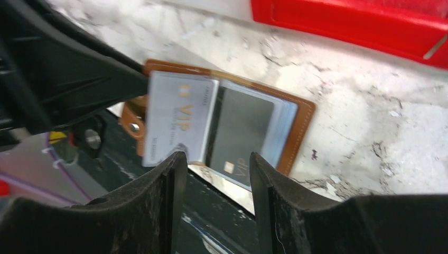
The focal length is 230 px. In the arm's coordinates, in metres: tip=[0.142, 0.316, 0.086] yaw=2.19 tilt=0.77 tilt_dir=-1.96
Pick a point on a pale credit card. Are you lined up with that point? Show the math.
Pale credit card: pixel (182, 92)
Spot straight below the gripper: (253, 134)
Offset right in the picture ≈ -0.058 m
Offset up in the picture ≈ 0.036 m
Picture right, in the arm's axes = (cos(yaw), sin(yaw)) = (cos(2.19), sin(2.19)) = (-0.580, 0.814)
Picture up, in the arm's axes = (-sin(yaw), cos(yaw)) = (-0.814, -0.580)
Move = offset right * picture right + offset up * picture up = -0.058 * (-0.580, 0.814) + 0.036 * (-0.814, -0.580) = (0.004, -0.068) m
New position = tip + move = (0.142, 0.316) + (0.004, -0.068) = (0.146, 0.248) m
Length of the move = sqrt(0.004^2 + (-0.068)^2) = 0.068 m
Lined up (within 0.02 m)? 0.068 >= 0.02, so no
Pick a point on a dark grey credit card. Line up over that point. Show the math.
Dark grey credit card: pixel (246, 110)
Spot straight below the gripper: (253, 134)
Offset right in the picture ≈ -0.006 m
Offset up in the picture ≈ 0.020 m
Picture right, in the arm's axes = (cos(yaw), sin(yaw)) = (cos(2.19), sin(2.19)) = (-0.580, 0.814)
Picture up, in the arm's axes = (-sin(yaw), cos(yaw)) = (-0.814, -0.580)
Move = offset right * picture right + offset up * picture up = -0.006 * (-0.580, 0.814) + 0.020 * (-0.814, -0.580) = (-0.013, -0.016) m
New position = tip + move = (0.142, 0.316) + (-0.013, -0.016) = (0.129, 0.300) m
Length of the move = sqrt((-0.013)^2 + (-0.016)^2) = 0.021 m
Lined up to begin with (within 0.02 m)? 0.021 >= 0.02, so no
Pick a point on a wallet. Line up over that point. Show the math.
Wallet: pixel (132, 114)
Spot straight below the gripper: (253, 134)
Offset right in the picture ≈ -0.097 m
Offset up in the picture ≈ 0.019 m
Picture right, in the arm's axes = (cos(yaw), sin(yaw)) = (cos(2.19), sin(2.19)) = (-0.580, 0.814)
Picture up, in the arm's axes = (-sin(yaw), cos(yaw)) = (-0.814, -0.580)
Move = offset right * picture right + offset up * picture up = -0.097 * (-0.580, 0.814) + 0.019 * (-0.814, -0.580) = (0.041, -0.090) m
New position = tip + move = (0.142, 0.316) + (0.041, -0.090) = (0.183, 0.226) m
Length of the move = sqrt(0.041^2 + (-0.090)^2) = 0.099 m
Lined up to begin with (within 0.02 m)? 0.099 >= 0.02, so no
